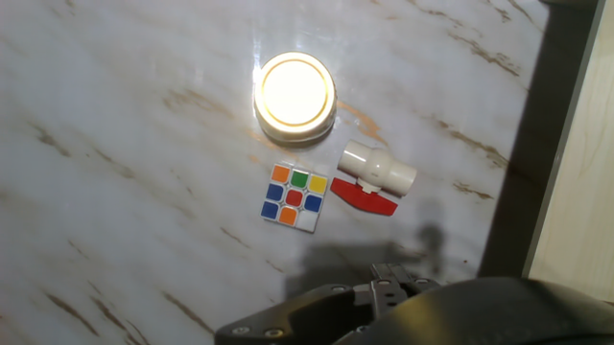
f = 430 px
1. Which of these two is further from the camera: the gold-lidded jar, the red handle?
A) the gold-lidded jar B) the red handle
B
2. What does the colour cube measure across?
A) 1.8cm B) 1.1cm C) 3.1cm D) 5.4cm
D
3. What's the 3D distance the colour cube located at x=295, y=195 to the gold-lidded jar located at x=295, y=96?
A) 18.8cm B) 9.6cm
B
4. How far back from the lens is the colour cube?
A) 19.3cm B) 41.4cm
B
